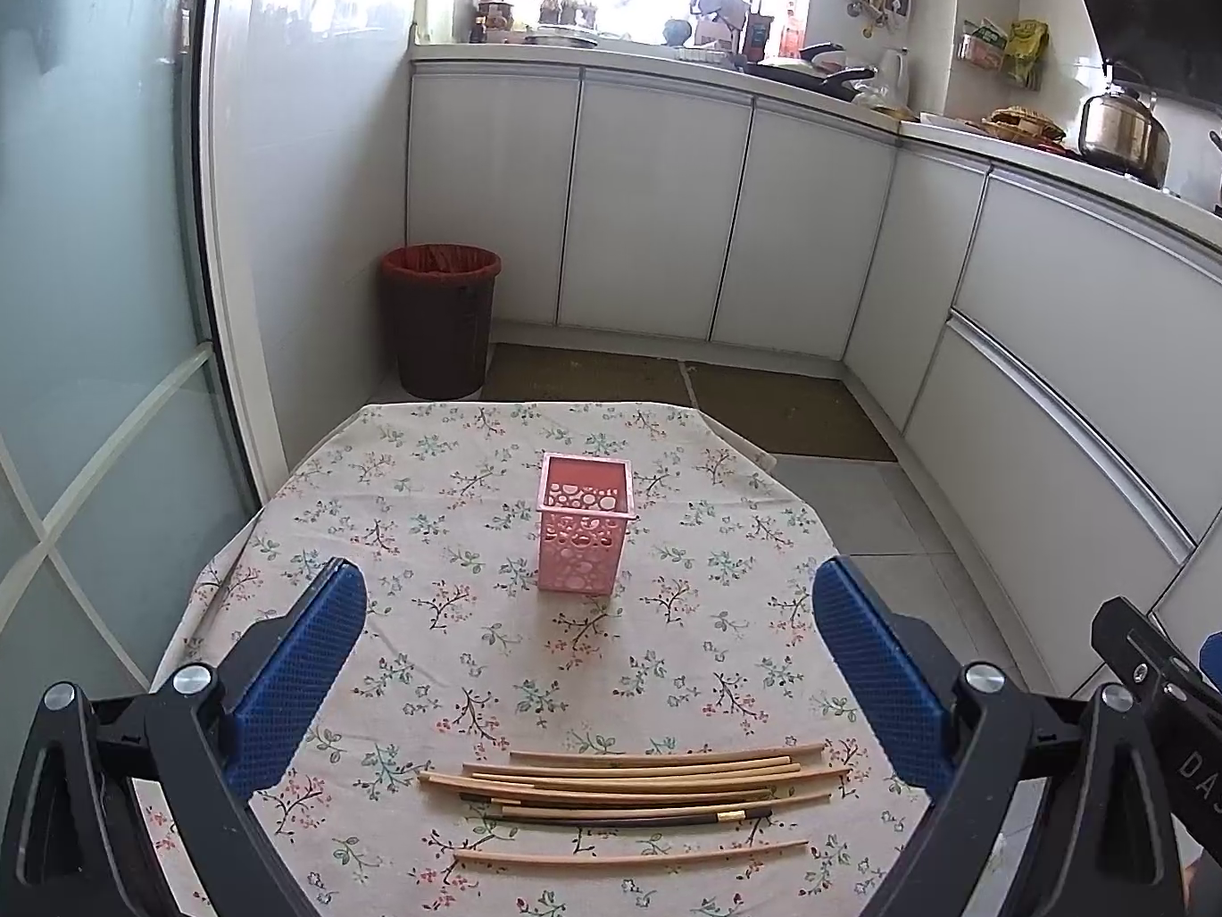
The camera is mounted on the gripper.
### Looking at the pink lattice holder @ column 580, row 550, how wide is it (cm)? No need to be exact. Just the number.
7

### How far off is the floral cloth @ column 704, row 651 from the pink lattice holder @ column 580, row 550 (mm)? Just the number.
139

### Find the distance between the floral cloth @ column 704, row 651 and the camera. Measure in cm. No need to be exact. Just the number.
43

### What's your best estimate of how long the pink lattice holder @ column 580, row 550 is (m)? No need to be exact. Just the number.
0.12

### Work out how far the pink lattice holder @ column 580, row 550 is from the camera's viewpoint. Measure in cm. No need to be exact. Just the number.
44

